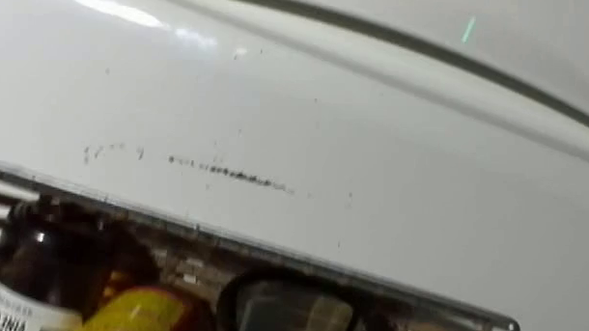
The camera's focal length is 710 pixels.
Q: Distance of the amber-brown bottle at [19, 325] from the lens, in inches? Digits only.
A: 15.5
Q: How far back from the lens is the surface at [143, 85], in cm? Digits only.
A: 43.6
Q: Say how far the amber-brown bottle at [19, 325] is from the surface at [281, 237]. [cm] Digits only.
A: 15.7
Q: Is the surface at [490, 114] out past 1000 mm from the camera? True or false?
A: false
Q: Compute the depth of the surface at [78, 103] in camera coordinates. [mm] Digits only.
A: 444
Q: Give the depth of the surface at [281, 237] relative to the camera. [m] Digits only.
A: 0.442
